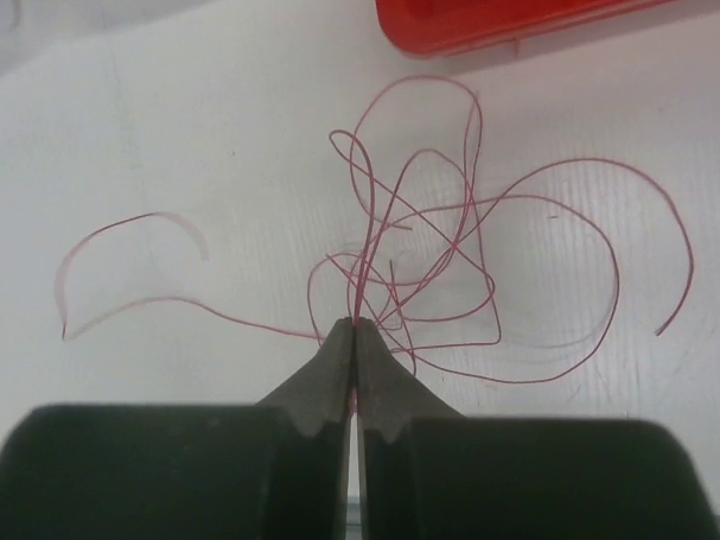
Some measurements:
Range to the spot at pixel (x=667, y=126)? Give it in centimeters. 26.0 cm
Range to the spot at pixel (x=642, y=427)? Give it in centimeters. 3.3 cm
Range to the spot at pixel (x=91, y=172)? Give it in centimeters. 37.5 cm
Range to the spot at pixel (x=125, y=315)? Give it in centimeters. 38.3 cm
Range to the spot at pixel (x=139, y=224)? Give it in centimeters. 36.7 cm
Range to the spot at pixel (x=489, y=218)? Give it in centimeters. 28.7 cm
